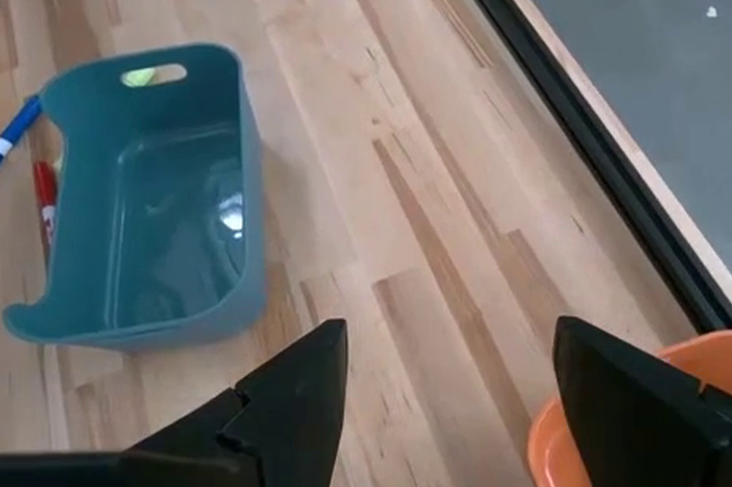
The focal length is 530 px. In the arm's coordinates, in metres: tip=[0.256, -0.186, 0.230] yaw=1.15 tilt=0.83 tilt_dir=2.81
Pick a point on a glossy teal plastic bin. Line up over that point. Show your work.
Glossy teal plastic bin: pixel (158, 247)
Going straight down, the gripper lands at: (460, 453)
Gap right in the image: about -0.222 m
Gap up in the image: about 0.144 m
Image right, in the arm's axes = (cos(yaw), sin(yaw)) = (cos(1.15), sin(1.15)) = (0.408, 0.913)
Image up, in the arm's axes = (-sin(yaw), cos(yaw)) = (-0.913, 0.408)
Move = gap right * image right + gap up * image up = -0.222 * (0.408, 0.913) + 0.144 * (-0.913, 0.408) = (-0.222, -0.144) m
Goal = tip + move = (0.256, -0.186) + (-0.222, -0.144) = (0.034, -0.330) m
Distance to move = sqrt((-0.222)^2 + (-0.144)^2) = 0.265 m
Lined up already (within 0.02 m)? 0.265 >= 0.02, so no
